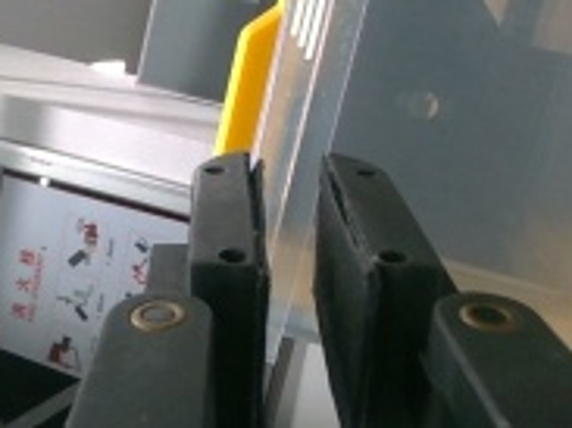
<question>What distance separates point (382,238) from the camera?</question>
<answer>about 8.5 cm</answer>
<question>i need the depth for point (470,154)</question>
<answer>about 17.8 cm</answer>
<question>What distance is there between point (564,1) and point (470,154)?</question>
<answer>about 4.3 cm</answer>
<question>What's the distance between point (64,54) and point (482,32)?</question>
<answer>about 263.8 cm</answer>
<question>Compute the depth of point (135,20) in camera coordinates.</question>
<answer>about 304.8 cm</answer>
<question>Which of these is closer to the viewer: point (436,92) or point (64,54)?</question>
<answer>point (436,92)</answer>
